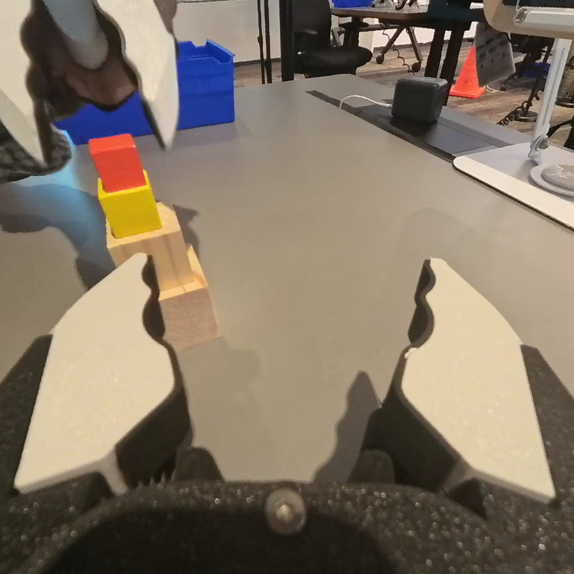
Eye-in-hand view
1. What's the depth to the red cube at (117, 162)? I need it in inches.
About 6.4 in
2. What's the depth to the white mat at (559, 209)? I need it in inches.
About 13.7 in
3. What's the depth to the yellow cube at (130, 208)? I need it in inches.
About 6.9 in
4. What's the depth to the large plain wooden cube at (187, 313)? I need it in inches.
About 8.6 in
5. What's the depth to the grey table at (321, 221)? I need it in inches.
About 13.9 in
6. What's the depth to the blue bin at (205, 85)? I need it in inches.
About 21.1 in
